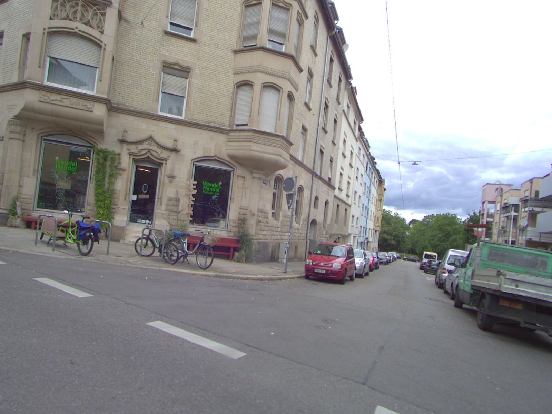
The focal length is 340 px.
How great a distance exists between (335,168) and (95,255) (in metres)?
23.8

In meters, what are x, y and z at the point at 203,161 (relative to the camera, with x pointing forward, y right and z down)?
(14.66, -3.14, -1.90)

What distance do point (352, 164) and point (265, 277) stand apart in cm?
2971

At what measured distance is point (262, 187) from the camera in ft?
51.0

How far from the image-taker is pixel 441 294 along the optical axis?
15185 millimetres

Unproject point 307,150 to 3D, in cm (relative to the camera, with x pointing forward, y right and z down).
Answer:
(2166, 196, -343)

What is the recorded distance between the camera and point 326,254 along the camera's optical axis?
13367mm

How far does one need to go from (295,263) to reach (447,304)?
9068 millimetres

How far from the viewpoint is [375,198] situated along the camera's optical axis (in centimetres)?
6773

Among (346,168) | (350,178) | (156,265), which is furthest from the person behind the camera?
(350,178)

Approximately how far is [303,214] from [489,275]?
573 inches

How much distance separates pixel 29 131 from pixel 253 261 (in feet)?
32.5

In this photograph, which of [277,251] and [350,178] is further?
[350,178]

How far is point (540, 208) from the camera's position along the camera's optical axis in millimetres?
32995

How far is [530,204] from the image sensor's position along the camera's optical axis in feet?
109

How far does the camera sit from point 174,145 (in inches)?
553

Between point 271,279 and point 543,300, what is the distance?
22.6ft

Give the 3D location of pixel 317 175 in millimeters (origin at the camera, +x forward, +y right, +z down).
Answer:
(24081, 2881, -2145)

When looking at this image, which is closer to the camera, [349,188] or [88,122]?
[88,122]

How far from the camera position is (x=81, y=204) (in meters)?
12.9

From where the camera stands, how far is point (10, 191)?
11.7 metres

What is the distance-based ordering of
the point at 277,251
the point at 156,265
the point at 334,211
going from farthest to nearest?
the point at 334,211, the point at 277,251, the point at 156,265

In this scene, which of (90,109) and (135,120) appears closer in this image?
(90,109)
